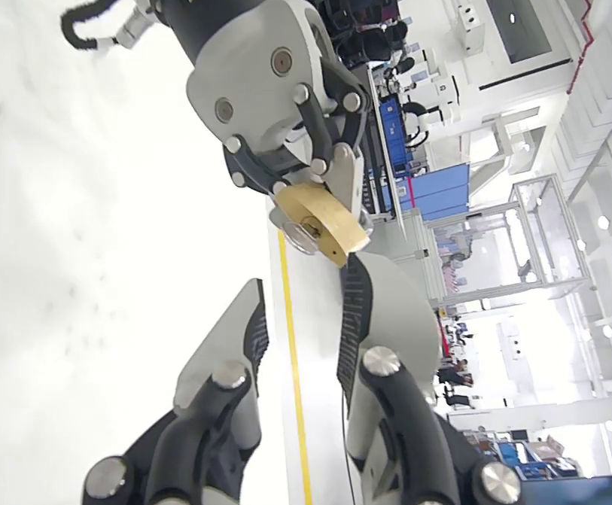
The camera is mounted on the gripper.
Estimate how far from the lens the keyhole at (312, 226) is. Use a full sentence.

From the lens, the keyhole at (312, 226) is about 182 millimetres away.

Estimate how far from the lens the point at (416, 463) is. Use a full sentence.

From the lens, the point at (416, 463) is about 63 millimetres away.

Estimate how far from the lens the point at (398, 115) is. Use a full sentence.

From the lens, the point at (398, 115) is about 3032 millimetres away.

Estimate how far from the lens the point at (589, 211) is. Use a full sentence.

From the lens, the point at (589, 211) is about 5954 millimetres away.

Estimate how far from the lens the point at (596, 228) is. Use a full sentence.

From the lens, the point at (596, 228) is about 5827 millimetres away.

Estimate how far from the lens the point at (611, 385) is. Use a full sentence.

From the lens, the point at (611, 385) is about 5451 millimetres away.

